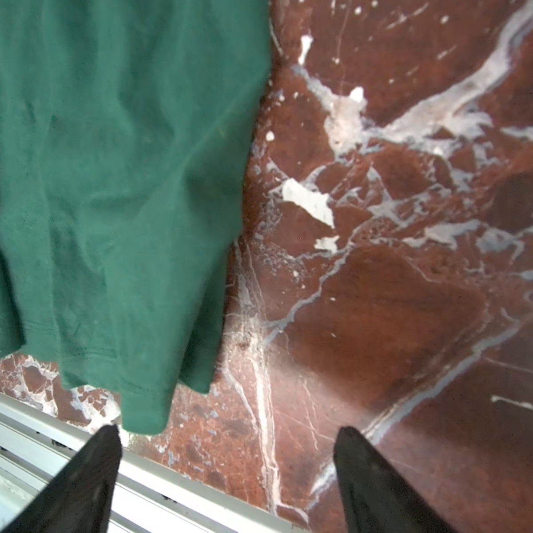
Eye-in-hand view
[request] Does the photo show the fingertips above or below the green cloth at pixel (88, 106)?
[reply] below
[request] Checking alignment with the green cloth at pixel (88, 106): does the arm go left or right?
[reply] left
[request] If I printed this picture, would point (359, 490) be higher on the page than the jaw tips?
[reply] no
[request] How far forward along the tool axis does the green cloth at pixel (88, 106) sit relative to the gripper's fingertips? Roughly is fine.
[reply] ~13cm
